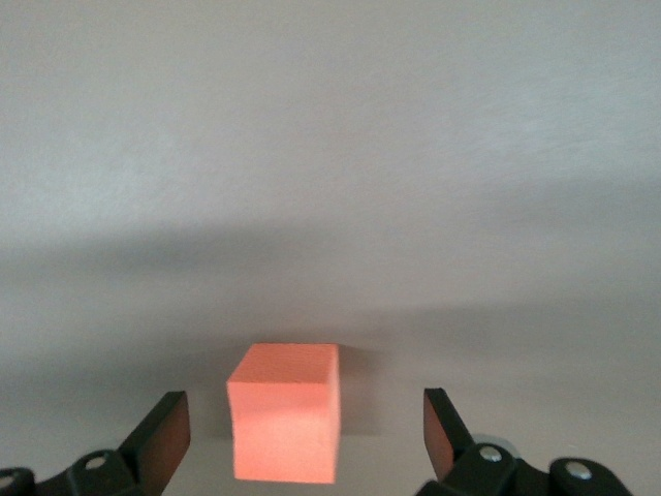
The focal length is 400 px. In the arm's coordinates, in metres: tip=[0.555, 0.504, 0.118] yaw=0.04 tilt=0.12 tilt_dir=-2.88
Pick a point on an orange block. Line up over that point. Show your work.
Orange block: pixel (286, 413)
Where the gripper would land: (334, 315)
Offset right in the image ~ -0.022 m
Offset up in the image ~ -0.038 m
Image right, in the arm's axes = (cos(yaw), sin(yaw)) = (cos(0.04), sin(0.04)) = (0.999, 0.040)
Image up, in the arm's axes = (-sin(yaw), cos(yaw)) = (-0.040, 0.999)
Move = offset right * image right + offset up * image up = -0.022 * (0.999, 0.040) + (-0.038) * (-0.040, 0.999) = (-0.020, -0.039) m
New position = tip + move = (0.555, 0.504) + (-0.020, -0.039) = (0.535, 0.465) m
Distance to move = sqrt((-0.020)**2 + (-0.039)**2) = 0.044 m
Already lined up (within 0.02 m)? 0.044 >= 0.02, so no
